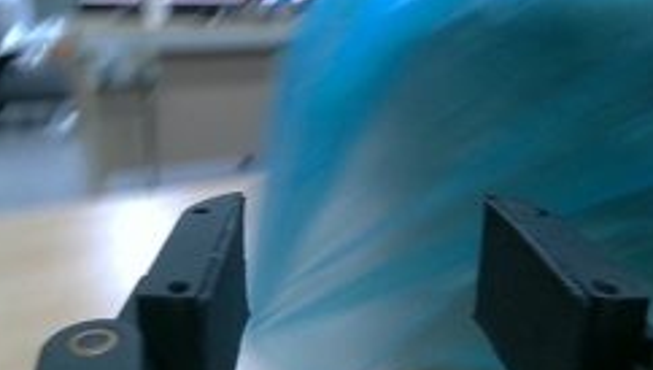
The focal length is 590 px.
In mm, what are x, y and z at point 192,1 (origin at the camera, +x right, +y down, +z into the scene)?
(-478, -652, 2099)

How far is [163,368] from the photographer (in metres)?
0.072

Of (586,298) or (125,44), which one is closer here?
(586,298)

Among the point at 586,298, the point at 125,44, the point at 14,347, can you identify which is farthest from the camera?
the point at 125,44

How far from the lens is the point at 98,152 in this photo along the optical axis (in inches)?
66.16

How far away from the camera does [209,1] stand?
213.3cm

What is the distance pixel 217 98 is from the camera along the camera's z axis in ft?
5.778

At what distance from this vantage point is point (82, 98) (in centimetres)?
167.1

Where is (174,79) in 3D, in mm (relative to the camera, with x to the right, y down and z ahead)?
(-441, -302, 1690)

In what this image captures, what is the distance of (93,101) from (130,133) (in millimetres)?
133

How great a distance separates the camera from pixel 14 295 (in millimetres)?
388

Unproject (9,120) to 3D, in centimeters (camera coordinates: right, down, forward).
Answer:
(-202.2, -41.2, 368.5)

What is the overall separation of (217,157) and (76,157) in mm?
1506

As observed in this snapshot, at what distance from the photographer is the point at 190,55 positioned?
66.75 inches

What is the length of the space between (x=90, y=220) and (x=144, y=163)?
4.061ft

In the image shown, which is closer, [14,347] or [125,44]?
[14,347]

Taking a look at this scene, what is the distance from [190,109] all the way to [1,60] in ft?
7.760

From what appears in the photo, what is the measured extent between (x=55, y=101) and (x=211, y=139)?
2.245 metres

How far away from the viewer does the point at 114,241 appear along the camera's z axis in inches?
18.64

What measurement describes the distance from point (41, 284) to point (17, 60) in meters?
3.547

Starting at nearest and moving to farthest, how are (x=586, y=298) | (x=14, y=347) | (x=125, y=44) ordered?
(x=586, y=298)
(x=14, y=347)
(x=125, y=44)

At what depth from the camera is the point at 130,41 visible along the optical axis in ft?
5.295
